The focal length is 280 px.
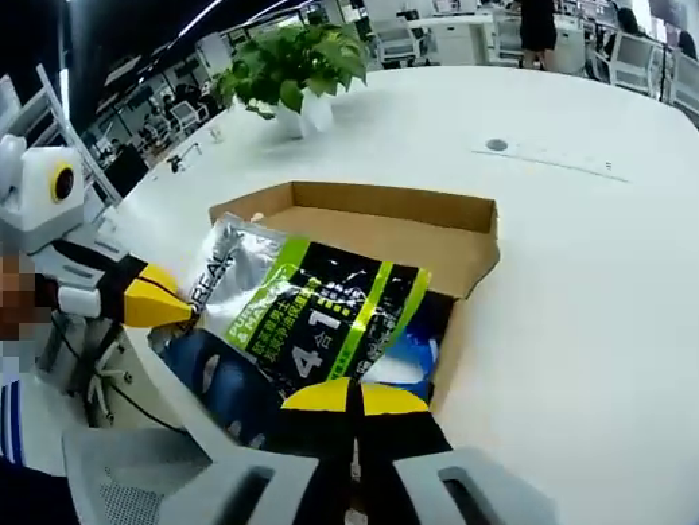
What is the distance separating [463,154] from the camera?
0.428 metres

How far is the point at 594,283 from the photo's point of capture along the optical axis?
0.727 ft

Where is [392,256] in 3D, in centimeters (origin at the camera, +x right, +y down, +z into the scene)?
(3.8, -0.5, 25.0)

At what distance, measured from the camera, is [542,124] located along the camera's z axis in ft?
1.387

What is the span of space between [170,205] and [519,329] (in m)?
0.910

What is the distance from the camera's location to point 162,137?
478.9 cm

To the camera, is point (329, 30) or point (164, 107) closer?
point (329, 30)

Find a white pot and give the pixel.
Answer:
(307, 116)

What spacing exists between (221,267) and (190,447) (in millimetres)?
255

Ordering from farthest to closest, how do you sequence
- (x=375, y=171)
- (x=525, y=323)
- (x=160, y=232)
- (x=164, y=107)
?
(x=164, y=107) → (x=160, y=232) → (x=375, y=171) → (x=525, y=323)

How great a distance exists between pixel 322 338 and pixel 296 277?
0.126ft

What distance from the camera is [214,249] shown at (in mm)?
184

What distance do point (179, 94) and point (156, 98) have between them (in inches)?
26.11

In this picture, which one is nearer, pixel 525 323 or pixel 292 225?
pixel 525 323

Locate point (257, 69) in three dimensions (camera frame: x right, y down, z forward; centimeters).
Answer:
(-18.9, -39.2, 45.8)

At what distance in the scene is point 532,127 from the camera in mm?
427

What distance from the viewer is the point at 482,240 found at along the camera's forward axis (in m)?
0.279

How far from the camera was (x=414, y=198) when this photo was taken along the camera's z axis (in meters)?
0.332
